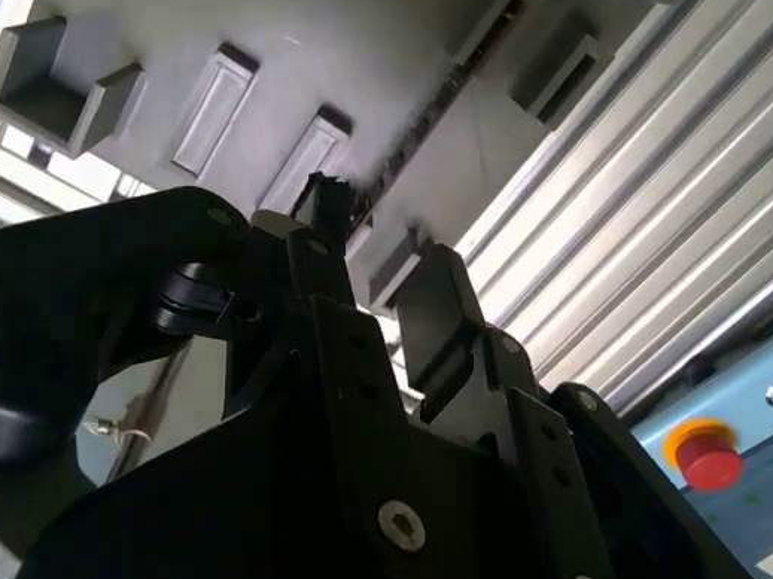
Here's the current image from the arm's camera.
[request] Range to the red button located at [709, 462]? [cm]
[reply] 29.3 cm.
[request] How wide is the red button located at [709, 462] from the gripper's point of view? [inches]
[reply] 1.2 in.
